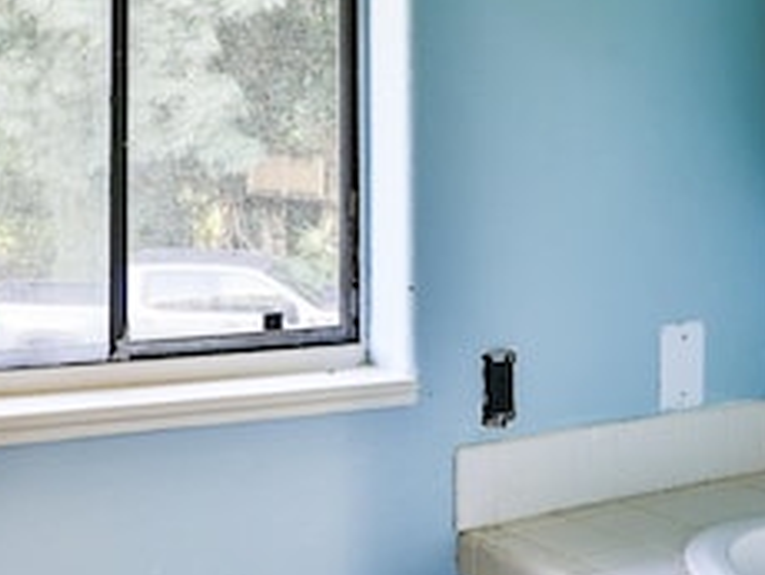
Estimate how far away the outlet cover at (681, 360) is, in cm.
185.4
